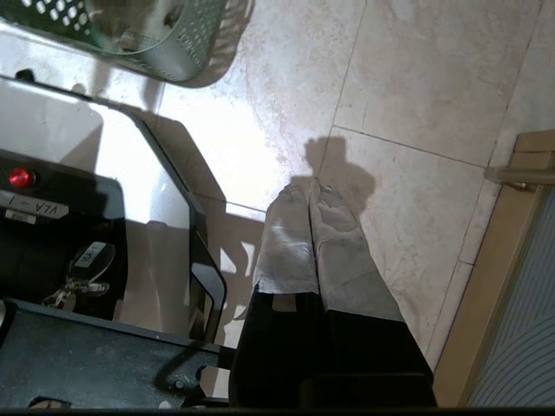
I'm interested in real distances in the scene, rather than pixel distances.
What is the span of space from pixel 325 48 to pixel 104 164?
0.48m

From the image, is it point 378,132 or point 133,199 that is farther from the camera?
point 378,132

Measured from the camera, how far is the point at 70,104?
1.548 ft

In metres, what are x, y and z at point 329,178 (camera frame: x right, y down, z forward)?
(0.107, -0.061, 0.772)

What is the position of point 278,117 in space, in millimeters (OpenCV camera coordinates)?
(0, -183, 745)

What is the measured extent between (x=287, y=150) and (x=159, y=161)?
32.3 cm

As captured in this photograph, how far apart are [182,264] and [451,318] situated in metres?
0.63

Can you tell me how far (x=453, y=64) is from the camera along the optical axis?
0.74 metres

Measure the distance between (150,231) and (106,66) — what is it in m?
0.41

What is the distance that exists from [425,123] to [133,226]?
0.59 metres

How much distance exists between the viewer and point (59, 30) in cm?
59.8

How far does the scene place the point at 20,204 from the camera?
0.48m

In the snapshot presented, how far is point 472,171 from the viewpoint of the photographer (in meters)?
0.78

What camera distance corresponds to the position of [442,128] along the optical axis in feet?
2.49

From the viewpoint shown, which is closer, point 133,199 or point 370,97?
point 133,199

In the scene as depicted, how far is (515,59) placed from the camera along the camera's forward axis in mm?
745

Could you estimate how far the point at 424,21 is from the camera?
729 mm

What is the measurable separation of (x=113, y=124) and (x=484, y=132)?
703 mm

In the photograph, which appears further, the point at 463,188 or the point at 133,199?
the point at 463,188

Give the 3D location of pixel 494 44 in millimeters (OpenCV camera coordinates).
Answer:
(435, -329, 739)

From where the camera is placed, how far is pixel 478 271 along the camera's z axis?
78.6cm
